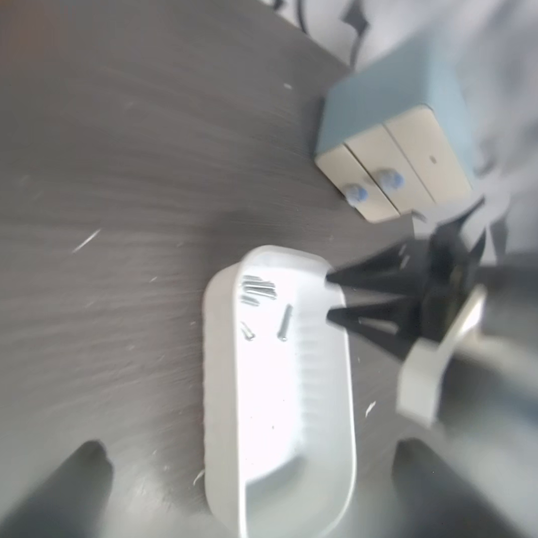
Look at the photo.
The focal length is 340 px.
Operator: how much to nudge the hand left or right for the white storage box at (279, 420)
A. 4.2 centimetres left
B. 4.2 centimetres right
Robot: B. 4.2 centimetres right
Operator: What advance is still needed to bring the fingertips level with the white storage box?
A. 20.1 centimetres
B. 11.2 centimetres
Robot: A. 20.1 centimetres
